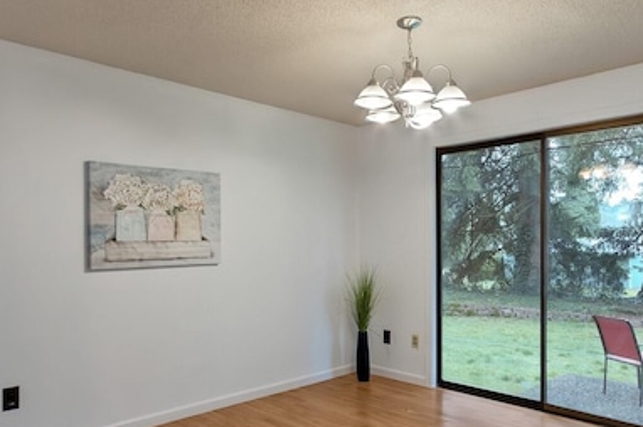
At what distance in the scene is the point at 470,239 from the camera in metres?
4.02

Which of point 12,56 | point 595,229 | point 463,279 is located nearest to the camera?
point 12,56

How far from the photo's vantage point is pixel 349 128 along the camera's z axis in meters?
4.75

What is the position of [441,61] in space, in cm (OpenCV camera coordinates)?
(74, -93, 305)

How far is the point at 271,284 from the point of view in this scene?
400 centimetres

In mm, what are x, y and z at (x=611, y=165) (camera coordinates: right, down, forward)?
(1953, -315, 3287)

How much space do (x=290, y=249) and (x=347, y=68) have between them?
5.41ft

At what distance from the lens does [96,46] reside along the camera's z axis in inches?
112

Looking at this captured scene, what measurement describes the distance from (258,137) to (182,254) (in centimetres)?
117

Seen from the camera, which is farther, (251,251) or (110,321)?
(251,251)

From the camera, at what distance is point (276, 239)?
4.07 meters

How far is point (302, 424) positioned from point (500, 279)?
189 cm

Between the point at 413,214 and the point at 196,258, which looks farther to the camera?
the point at 413,214

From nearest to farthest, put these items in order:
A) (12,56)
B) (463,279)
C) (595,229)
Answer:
(12,56) < (595,229) < (463,279)

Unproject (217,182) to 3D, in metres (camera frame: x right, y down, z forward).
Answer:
(-0.77, -0.22, 3.65)

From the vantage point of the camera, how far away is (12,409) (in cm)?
265

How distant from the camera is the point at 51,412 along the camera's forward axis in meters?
2.78

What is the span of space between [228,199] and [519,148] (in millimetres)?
2270

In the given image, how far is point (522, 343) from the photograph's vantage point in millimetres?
3648

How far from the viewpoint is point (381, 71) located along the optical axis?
10.4 feet

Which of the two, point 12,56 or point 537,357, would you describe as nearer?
point 12,56

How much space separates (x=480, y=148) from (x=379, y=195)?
40.1 inches

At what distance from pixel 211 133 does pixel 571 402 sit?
3.27 metres
